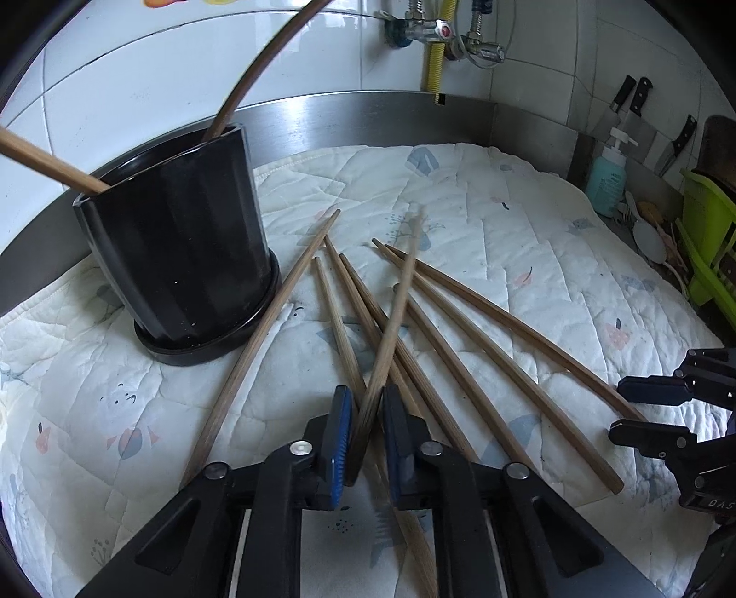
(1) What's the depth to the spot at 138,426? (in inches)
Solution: 4.4 in.
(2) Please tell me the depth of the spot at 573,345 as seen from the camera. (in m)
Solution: 0.152 m.
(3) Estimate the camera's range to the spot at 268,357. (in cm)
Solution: 14.8 cm.
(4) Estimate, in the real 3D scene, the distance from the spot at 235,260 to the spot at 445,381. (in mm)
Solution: 124 mm.
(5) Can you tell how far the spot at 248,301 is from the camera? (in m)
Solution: 0.151 m.
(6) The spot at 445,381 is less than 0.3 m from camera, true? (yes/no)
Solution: Yes.
